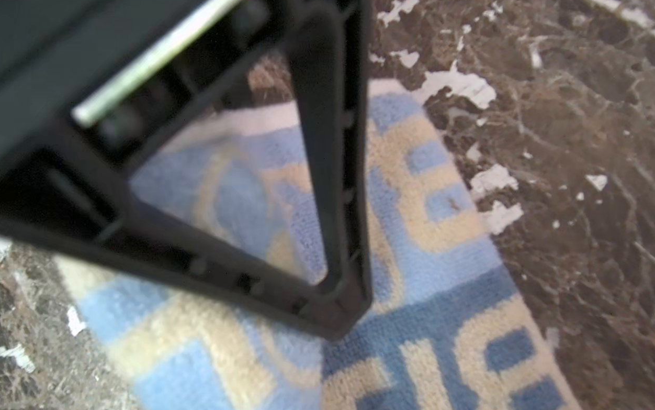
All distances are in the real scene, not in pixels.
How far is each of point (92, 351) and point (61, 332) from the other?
0.59 inches

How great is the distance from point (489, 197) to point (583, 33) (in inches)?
3.23

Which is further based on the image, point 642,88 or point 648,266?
point 642,88

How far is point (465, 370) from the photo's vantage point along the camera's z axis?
12.2 centimetres

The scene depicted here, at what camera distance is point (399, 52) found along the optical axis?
0.167 metres

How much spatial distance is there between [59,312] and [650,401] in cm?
21.6

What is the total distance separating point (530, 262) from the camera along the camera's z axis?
0.464 feet

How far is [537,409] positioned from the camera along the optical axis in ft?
0.398

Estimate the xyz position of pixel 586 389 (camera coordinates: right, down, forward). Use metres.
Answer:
(0.089, 0.061, 0.129)

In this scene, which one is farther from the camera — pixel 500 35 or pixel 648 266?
pixel 500 35

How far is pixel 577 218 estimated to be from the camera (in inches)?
5.83

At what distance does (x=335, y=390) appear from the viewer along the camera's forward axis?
0.360 feet

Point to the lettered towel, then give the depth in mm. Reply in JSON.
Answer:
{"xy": [458, 380], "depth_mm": 120}

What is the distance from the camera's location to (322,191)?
0.073 meters

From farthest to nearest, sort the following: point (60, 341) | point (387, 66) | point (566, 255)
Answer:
1. point (387, 66)
2. point (566, 255)
3. point (60, 341)

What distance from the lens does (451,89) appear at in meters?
0.163

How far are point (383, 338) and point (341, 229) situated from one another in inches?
2.42

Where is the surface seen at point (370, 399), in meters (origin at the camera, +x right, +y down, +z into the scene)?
(0.014, 0.059, 0.111)
